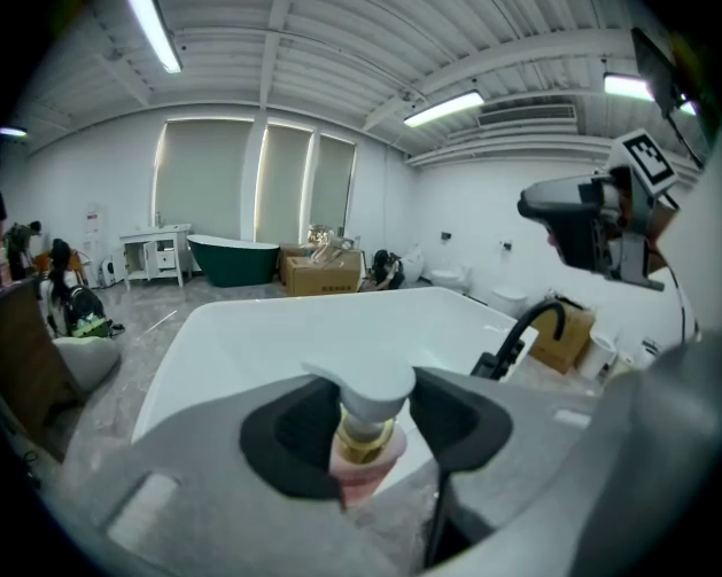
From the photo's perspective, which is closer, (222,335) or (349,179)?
(222,335)

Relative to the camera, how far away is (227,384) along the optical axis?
0.553 metres

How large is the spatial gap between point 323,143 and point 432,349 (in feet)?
11.771

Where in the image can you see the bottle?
(363, 438)

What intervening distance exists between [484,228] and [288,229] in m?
3.440

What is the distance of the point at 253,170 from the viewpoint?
2205 millimetres

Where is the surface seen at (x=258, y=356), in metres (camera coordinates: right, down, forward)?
(-0.454, 0.303, 0.695)

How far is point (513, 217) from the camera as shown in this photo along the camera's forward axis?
6.630 ft

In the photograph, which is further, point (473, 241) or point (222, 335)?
point (473, 241)

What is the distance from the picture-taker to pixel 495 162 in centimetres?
206.1

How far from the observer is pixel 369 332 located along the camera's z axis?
0.971 meters

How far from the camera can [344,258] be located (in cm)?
195.1

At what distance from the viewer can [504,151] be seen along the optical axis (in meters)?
1.836

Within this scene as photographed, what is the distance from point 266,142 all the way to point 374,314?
10.690 feet

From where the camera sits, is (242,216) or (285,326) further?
(242,216)

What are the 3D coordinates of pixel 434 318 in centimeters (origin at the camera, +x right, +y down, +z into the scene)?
(54.8, 22.8, 123.6)

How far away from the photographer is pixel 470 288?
2838mm

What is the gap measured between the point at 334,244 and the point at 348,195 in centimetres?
169.7
